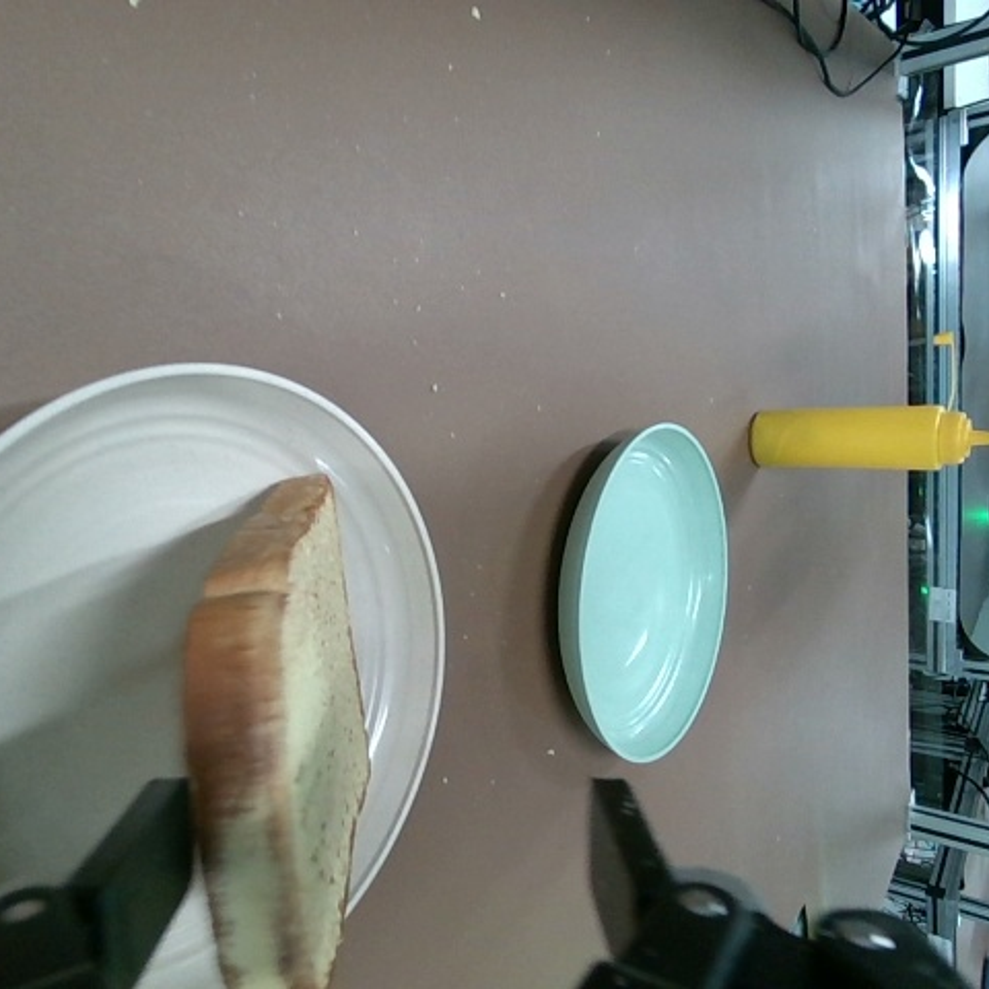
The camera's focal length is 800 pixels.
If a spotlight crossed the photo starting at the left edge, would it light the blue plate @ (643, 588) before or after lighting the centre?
After
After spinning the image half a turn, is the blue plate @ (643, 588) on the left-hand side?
Yes
